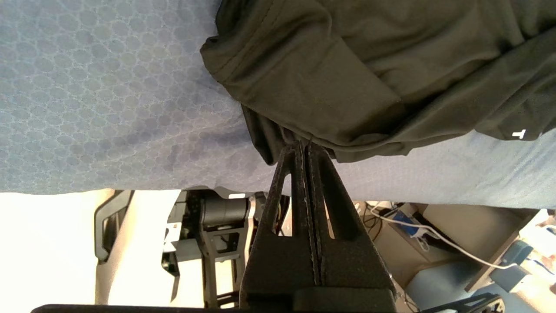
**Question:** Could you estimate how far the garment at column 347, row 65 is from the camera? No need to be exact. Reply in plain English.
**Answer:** The depth is 7 inches.

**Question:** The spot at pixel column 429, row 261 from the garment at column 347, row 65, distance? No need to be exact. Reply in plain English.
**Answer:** It comes to 53 inches.

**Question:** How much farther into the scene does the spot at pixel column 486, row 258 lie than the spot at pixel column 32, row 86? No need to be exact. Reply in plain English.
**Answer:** About 38 inches.

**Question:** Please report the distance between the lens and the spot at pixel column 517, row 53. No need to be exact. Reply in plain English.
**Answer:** About 10 inches.

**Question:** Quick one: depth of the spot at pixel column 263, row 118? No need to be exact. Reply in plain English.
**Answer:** Around 7 inches.

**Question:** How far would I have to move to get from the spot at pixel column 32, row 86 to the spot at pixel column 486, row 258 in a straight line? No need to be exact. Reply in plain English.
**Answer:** Looks like 55 inches.

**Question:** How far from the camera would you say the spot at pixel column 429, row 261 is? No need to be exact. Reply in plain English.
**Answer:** Roughly 49 inches.

